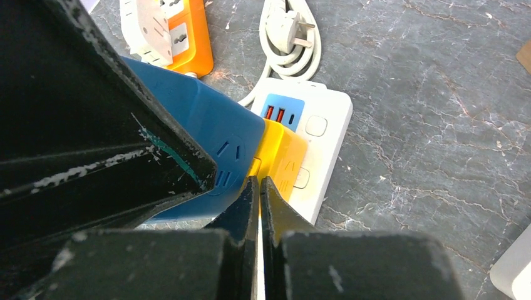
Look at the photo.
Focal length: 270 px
Operator: Tapping the white power strip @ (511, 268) on its right edge sends it which way, toward the centre or away from the centre of the image? Answer in JSON.
Robot: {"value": "toward the centre"}
Operator: A tool is carried from the white power strip straight over to the orange socket block @ (188, 27). Does it head left or right in the picture? Answer in JSON.
Robot: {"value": "left"}
Operator: Counting pixel rows from the top of the image, which of the white power strip or the orange socket block @ (188, 27) has the lower row index? Answer in JSON.
Robot: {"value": "the orange socket block"}
